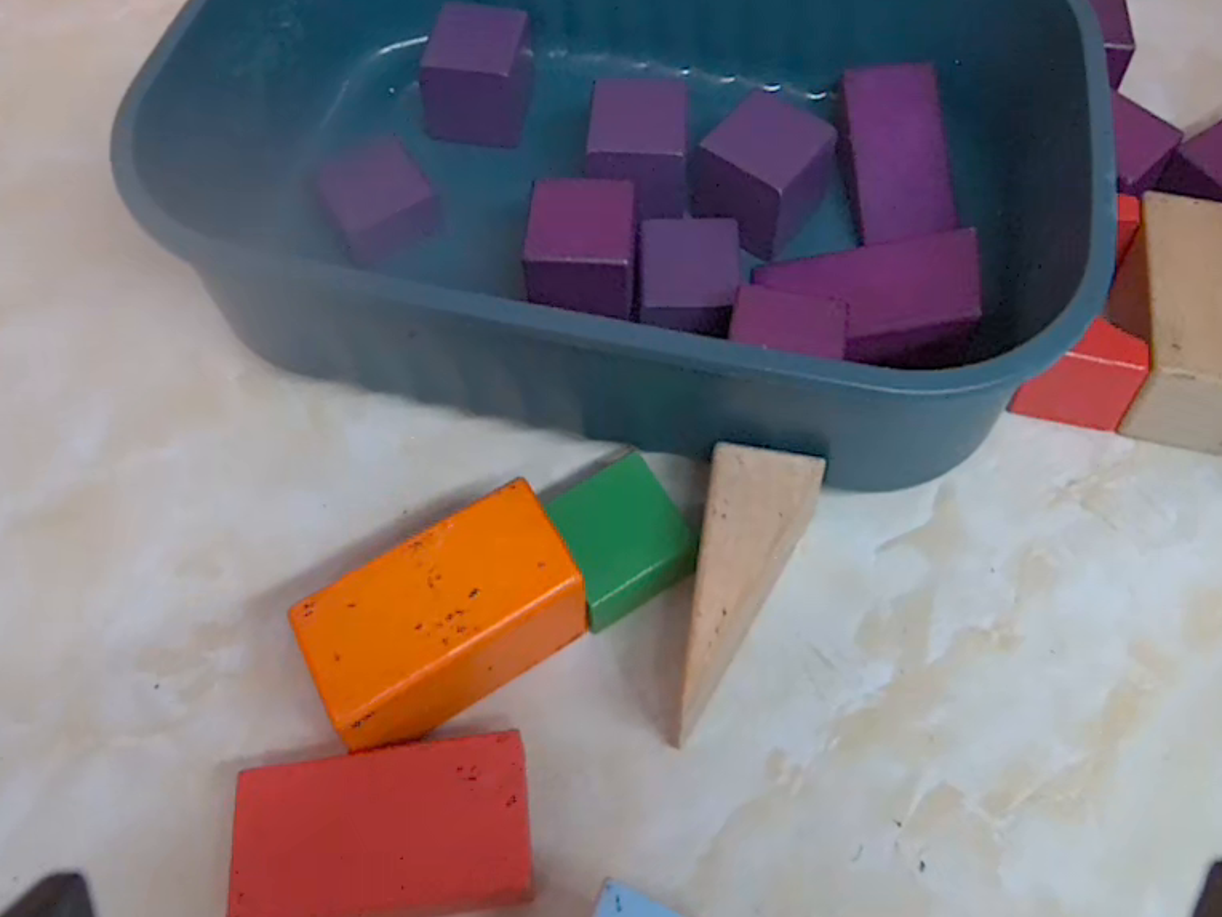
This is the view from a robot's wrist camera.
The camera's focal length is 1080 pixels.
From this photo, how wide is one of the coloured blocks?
One of the coloured blocks has a width of 3.6 centimeters.
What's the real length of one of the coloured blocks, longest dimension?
A ruler laid along the coloured blocks would read about 5.8 centimeters.
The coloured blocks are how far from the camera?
The range from the camera to the coloured blocks is 23.0 centimeters.
